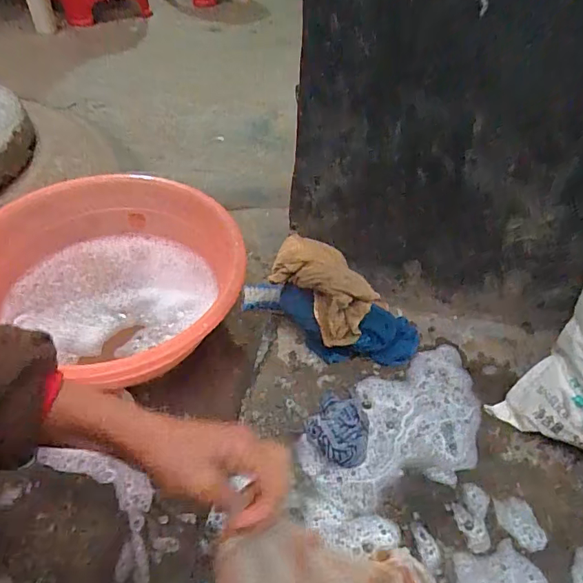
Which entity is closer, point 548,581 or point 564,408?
point 548,581

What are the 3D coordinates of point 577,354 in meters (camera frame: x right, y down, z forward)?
(0.326, 0.072, 0.545)

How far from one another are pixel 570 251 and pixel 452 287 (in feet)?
0.51

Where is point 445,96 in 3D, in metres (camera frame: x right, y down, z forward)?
(0.171, -0.217, 0.528)

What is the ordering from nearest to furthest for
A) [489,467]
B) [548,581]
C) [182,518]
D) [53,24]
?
[548,581] → [489,467] → [182,518] → [53,24]

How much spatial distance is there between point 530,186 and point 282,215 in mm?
592

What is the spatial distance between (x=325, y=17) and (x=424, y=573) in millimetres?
540

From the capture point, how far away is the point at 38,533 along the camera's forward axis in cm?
60.3

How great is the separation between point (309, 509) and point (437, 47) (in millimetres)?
493

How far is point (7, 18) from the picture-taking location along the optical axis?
209.2cm

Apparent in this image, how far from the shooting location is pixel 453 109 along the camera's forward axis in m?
0.54

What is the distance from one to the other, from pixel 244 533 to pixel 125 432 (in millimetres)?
115

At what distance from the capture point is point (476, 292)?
2.280 feet

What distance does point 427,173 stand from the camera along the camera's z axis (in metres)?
0.58

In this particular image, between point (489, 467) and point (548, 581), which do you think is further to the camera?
point (489, 467)

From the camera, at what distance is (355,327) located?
61.1cm

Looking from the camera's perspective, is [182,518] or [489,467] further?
[182,518]

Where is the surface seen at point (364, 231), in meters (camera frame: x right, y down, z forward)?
(0.098, -0.080, 0.634)

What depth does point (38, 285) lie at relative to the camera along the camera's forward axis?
0.84 m

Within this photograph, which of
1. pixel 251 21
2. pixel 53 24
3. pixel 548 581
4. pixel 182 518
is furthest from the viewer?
pixel 251 21

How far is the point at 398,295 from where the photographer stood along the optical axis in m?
0.72

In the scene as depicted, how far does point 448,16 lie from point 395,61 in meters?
0.06

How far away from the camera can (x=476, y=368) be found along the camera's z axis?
65.7 centimetres
